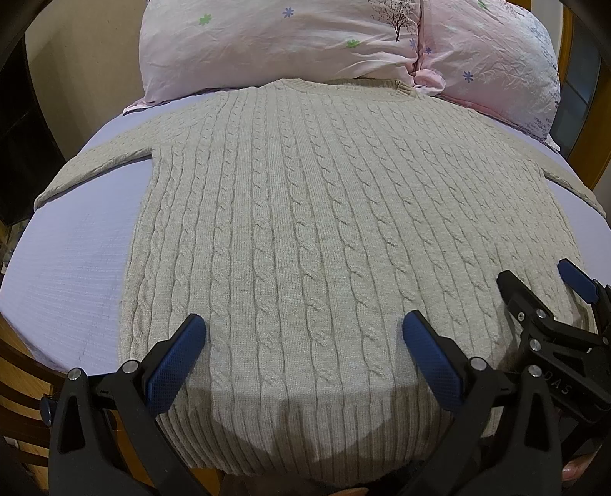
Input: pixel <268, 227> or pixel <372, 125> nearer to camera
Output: pixel <268, 227>
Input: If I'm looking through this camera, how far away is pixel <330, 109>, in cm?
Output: 23.6
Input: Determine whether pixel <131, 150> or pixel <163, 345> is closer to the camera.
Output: pixel <163, 345>
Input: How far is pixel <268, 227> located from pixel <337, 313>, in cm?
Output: 6.3
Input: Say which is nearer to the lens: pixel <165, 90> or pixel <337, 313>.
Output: pixel <337, 313>
